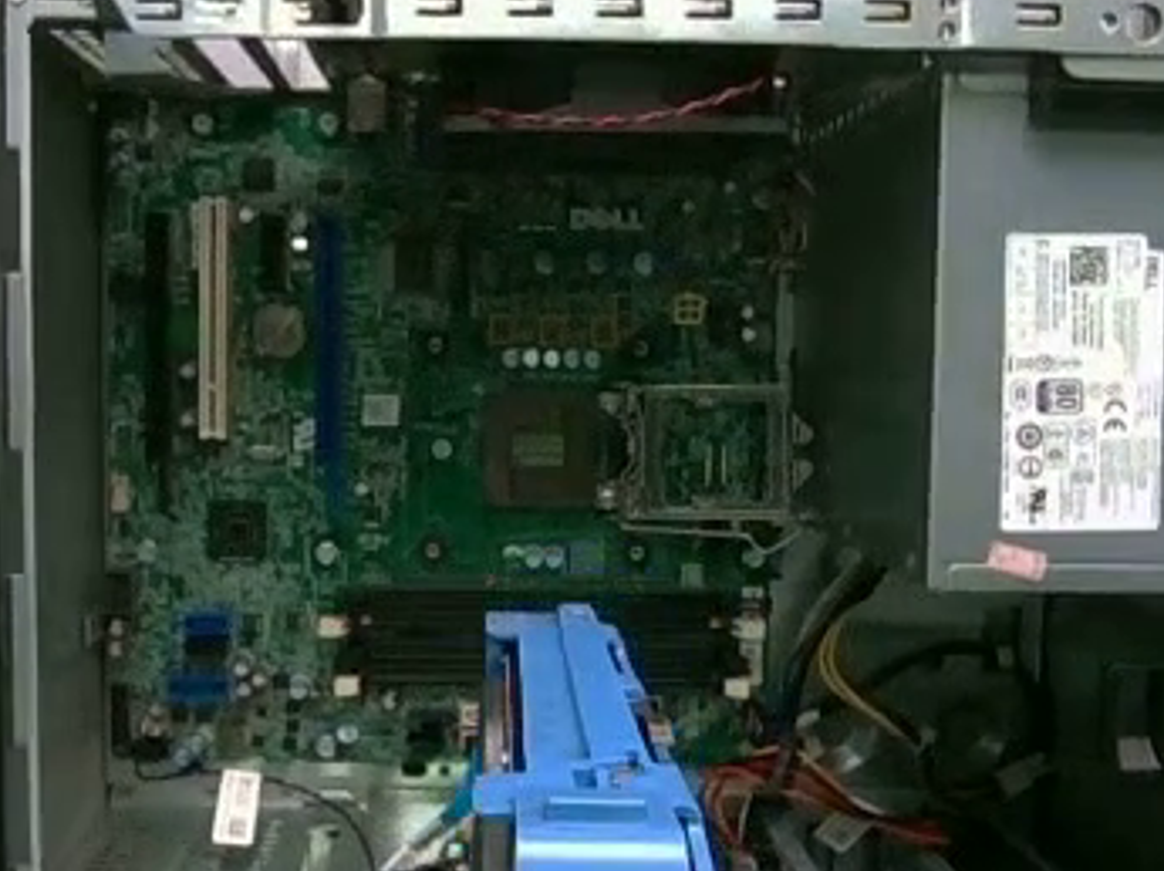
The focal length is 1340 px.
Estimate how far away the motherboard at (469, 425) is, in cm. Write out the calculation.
True size ≈ 24.6 cm
Edges: (110, 430), (798, 422)
Size in pixels = sqrt((798 - 110)^2 + (430 - 422)^2) = 688 px
Distance = focal length * true size / size in pixels = 1340 * 24.6 / 688 = 47.9 cm
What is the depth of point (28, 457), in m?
0.336
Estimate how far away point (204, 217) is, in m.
0.466
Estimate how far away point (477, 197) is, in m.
0.482
